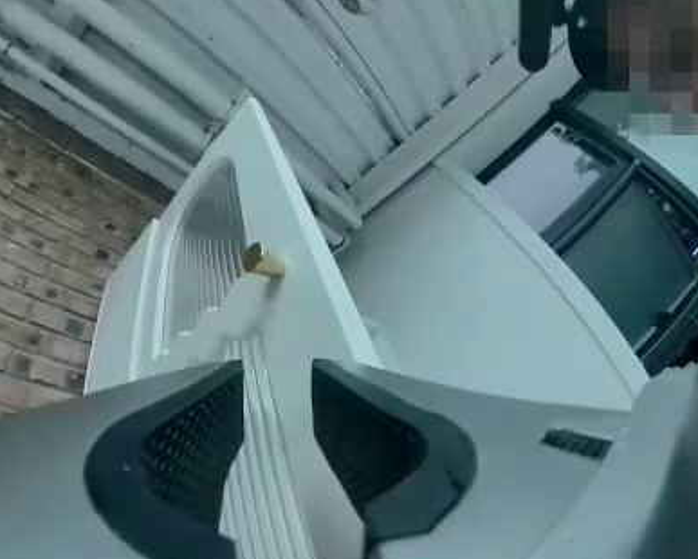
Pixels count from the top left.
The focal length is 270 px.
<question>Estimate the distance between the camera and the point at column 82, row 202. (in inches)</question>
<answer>21.5 inches</answer>
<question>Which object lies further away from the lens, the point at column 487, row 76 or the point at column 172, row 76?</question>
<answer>the point at column 487, row 76</answer>
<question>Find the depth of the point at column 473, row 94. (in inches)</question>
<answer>60.9 inches</answer>
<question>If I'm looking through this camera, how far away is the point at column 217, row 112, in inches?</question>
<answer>31.1 inches</answer>
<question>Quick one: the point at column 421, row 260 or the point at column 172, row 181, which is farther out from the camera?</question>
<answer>the point at column 421, row 260</answer>
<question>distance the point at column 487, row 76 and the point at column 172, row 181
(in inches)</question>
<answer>81.7 inches</answer>
